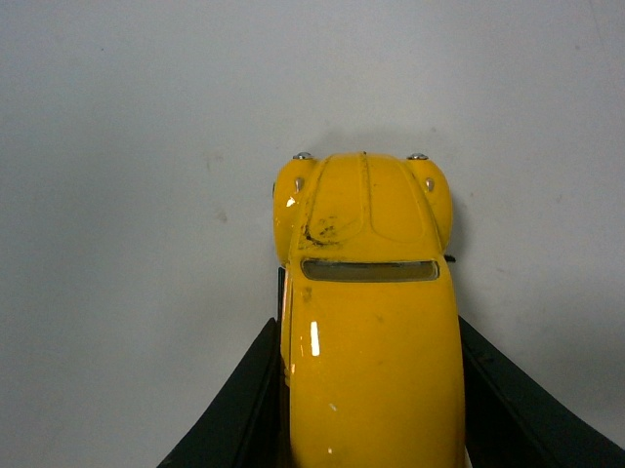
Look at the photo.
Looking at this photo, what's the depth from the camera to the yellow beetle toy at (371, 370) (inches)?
2.9
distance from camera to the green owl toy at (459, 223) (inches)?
not in frame
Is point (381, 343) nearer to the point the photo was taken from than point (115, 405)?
yes
